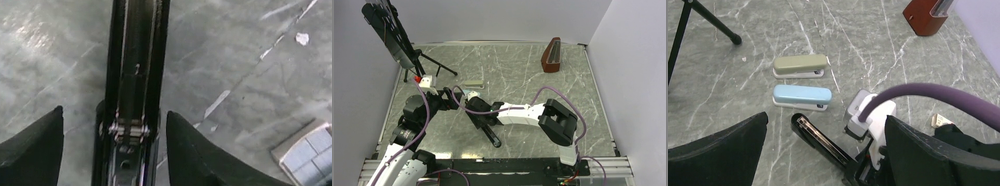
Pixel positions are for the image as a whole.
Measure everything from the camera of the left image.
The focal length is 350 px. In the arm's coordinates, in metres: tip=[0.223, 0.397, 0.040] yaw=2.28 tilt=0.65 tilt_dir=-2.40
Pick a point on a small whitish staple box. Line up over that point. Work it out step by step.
Small whitish staple box: pixel (315, 153)
Going straight down, the gripper lands at: (112, 119)
Error right in the image ≈ 0.101 m
Error up in the image ≈ -0.026 m
Image right, in the arm's axes = (cos(yaw), sin(yaw)) = (cos(2.28), sin(2.28)) = (-0.651, 0.759)
Image up, in the arm's axes = (-sin(yaw), cos(yaw)) = (-0.759, -0.651)
Move = error right · image right + error up · image up = 0.101 · (-0.651, 0.759) + (-0.026) · (-0.759, -0.651) = (-0.046, 0.094) m
Target = tip + move = (0.223, 0.397) + (-0.046, 0.094) = (0.177, 0.491) m
Length of the move = √((-0.046)² + 0.094²) = 0.105 m
Lined up already (within 0.02 m)? 0.105 ≥ 0.02, so no
